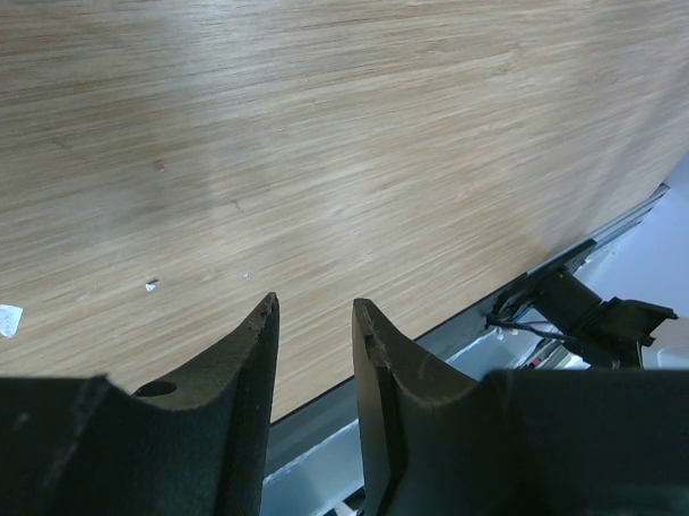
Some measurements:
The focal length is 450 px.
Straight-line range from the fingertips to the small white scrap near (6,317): 0.102 m.
